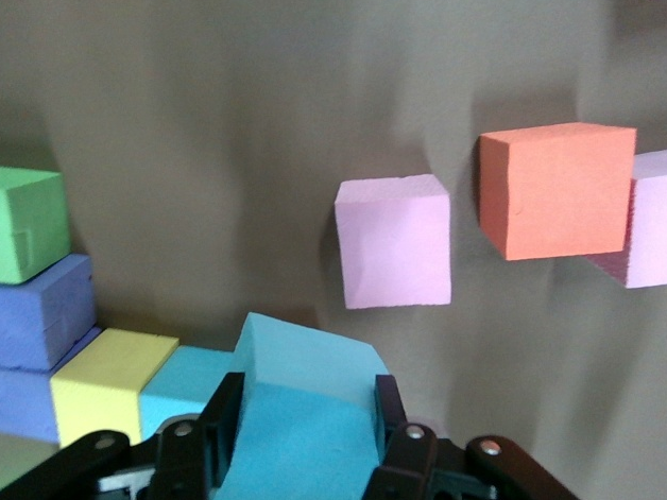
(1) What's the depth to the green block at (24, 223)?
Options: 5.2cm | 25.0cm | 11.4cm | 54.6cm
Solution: 25.0cm
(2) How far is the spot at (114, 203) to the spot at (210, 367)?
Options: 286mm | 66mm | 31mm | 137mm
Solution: 137mm
